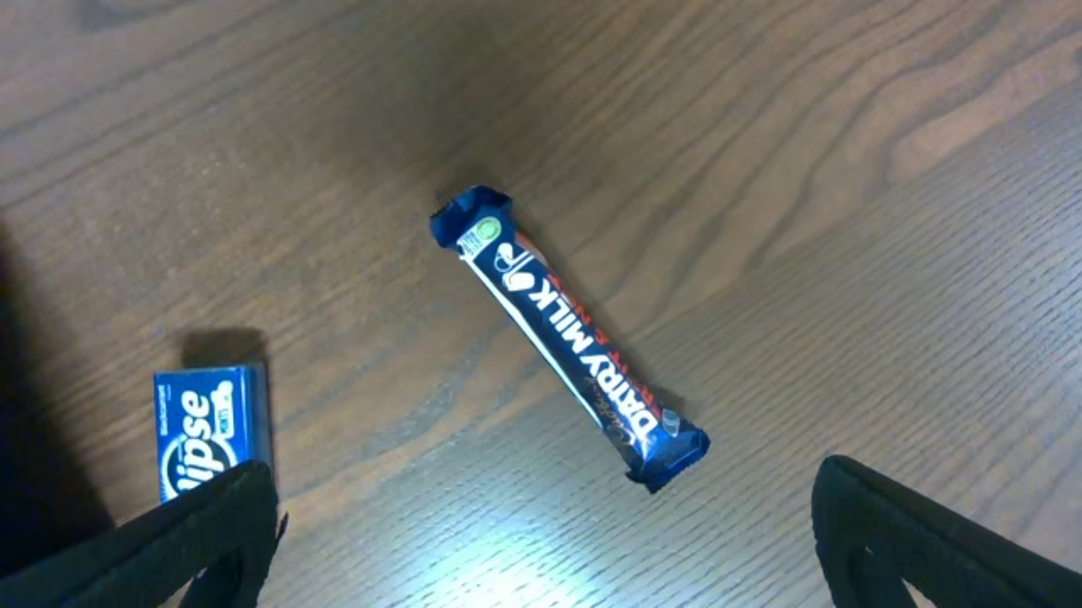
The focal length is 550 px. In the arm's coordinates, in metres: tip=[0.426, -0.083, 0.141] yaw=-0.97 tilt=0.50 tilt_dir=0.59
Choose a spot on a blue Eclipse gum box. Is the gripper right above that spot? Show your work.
Blue Eclipse gum box: pixel (208, 399)
Where the gripper would land: (536, 404)
Error right in the image ≈ -0.134 m
Error up in the image ≈ 0.004 m
Image right, in the arm's axes = (cos(yaw), sin(yaw)) = (cos(-0.97), sin(-0.97)) = (0.565, -0.825)
Image up, in the arm's axes = (-sin(yaw), cos(yaw)) = (0.825, 0.565)
Move = error right × image right + error up × image up = -0.134 × (0.565, -0.825) + 0.004 × (0.825, 0.565) = (-0.072, 0.113) m
Goal = tip + move = (0.426, -0.083) + (-0.072, 0.113) = (0.354, 0.030) m
Distance to move = √((-0.072)² + 0.113²) = 0.134 m
Lined up (within 0.02 m)? 0.134 ≥ 0.02, so no
